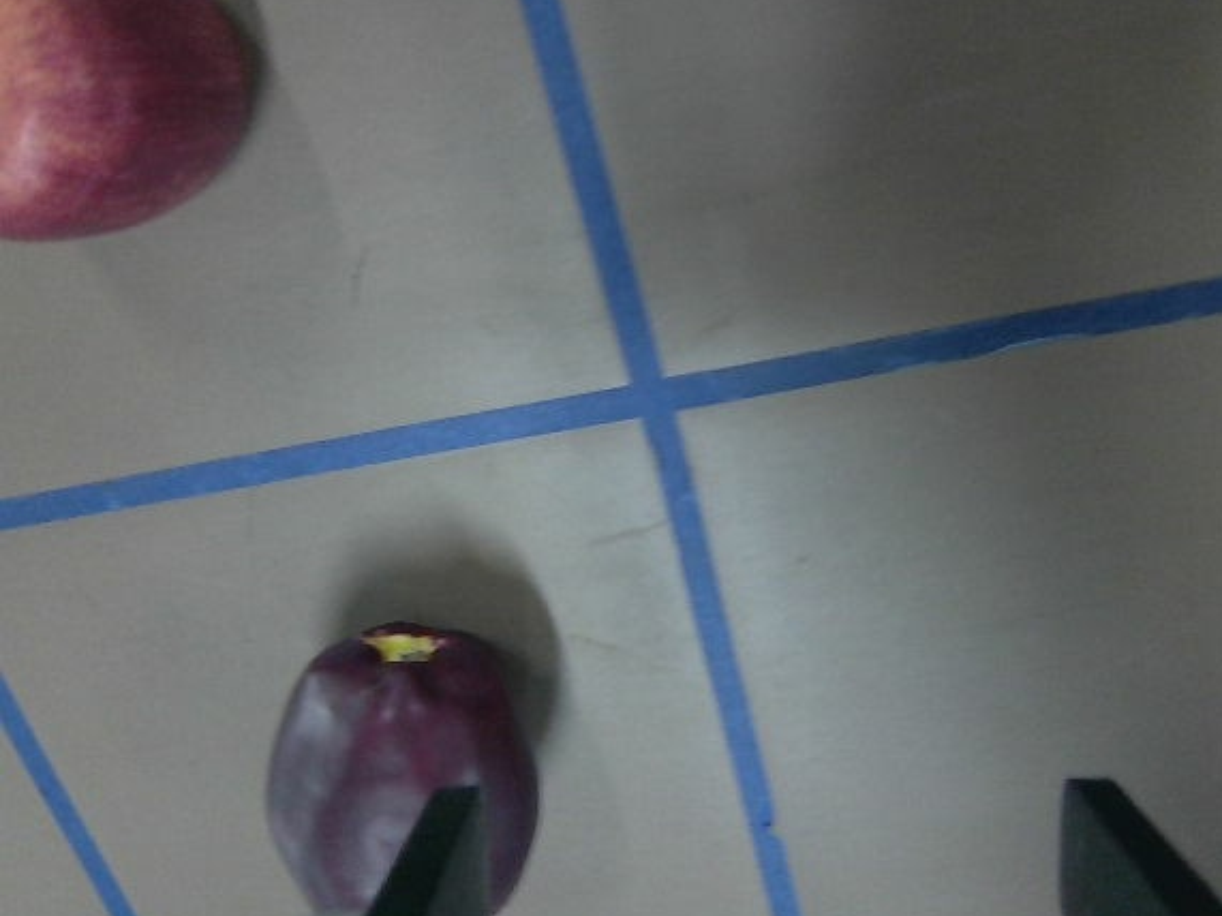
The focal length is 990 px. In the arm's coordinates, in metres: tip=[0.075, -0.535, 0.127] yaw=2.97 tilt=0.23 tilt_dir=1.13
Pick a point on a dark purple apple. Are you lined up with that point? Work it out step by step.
Dark purple apple: pixel (396, 715)
Where the gripper would land: (763, 499)
Offset right in the picture ≈ -0.098 m
Offset up in the picture ≈ -0.044 m
Picture right, in the arm's axes = (cos(yaw), sin(yaw)) = (cos(2.97), sin(2.97)) = (-0.985, 0.171)
Picture up, in the arm's axes = (-sin(yaw), cos(yaw)) = (-0.171, -0.985)
Move = offset right · picture right + offset up · picture up = -0.098 · (-0.985, 0.171) + (-0.044) · (-0.171, -0.985) = (0.104, 0.027) m
Goal = tip + move = (0.075, -0.535) + (0.104, 0.027) = (0.179, -0.508) m
Distance to move = √(0.104² + 0.027²) = 0.107 m
Lined up (within 0.02 m)? 0.107 ≥ 0.02, so no
